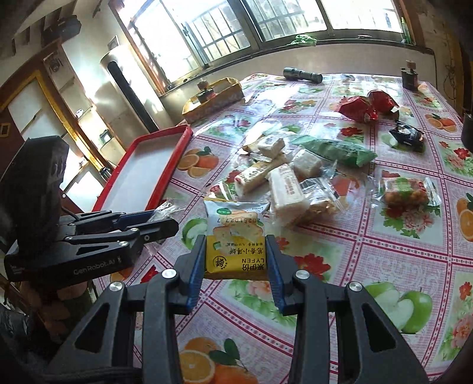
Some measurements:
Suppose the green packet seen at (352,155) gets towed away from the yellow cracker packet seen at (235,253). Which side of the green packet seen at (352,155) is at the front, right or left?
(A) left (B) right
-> B
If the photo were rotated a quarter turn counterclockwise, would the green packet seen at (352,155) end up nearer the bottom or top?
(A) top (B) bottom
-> A
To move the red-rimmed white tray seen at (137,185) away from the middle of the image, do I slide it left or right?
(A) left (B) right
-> A
